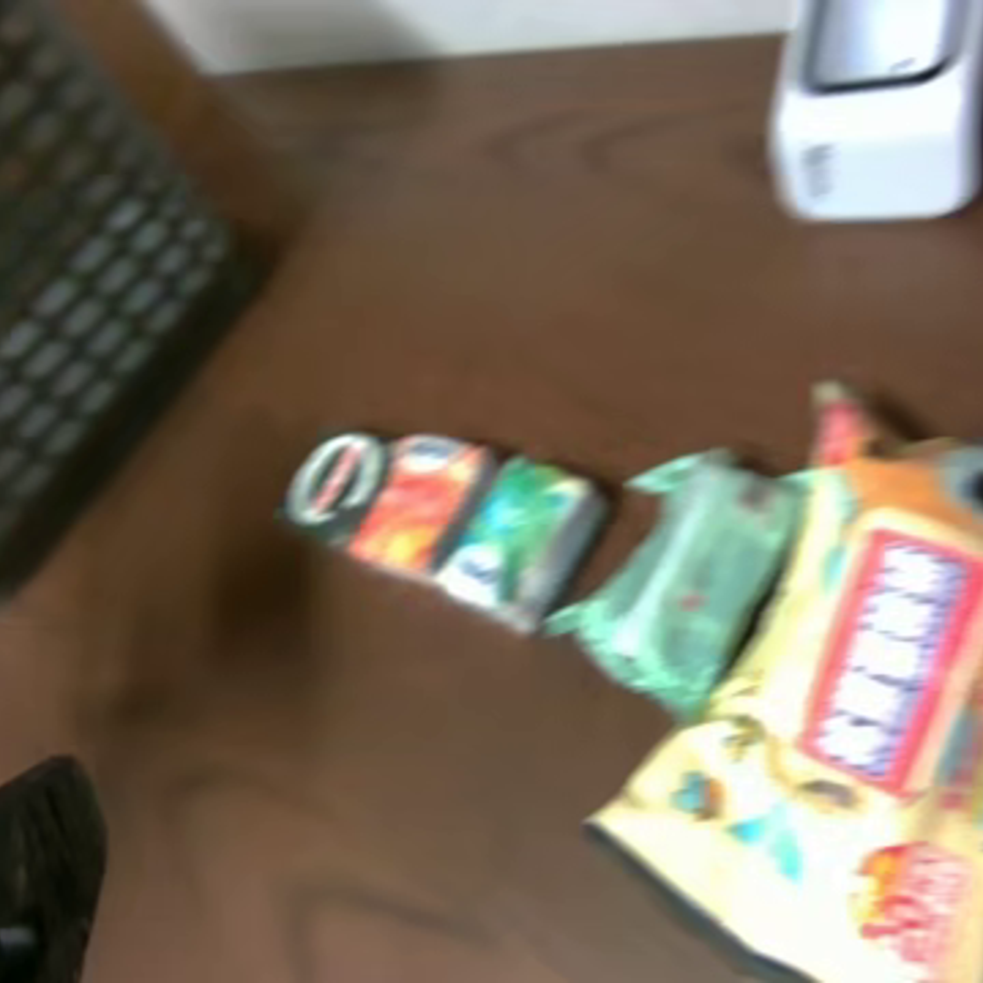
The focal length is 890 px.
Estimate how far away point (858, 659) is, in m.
0.30
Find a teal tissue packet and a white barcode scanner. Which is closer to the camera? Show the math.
Teal tissue packet: pixel (659, 626), depth ≈ 34.1 cm
White barcode scanner: pixel (877, 113), depth ≈ 39.2 cm
Compare the depths: 34.1 < 39.2
Closer: teal tissue packet
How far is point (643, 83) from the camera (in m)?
0.59
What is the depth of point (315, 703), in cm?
45.1
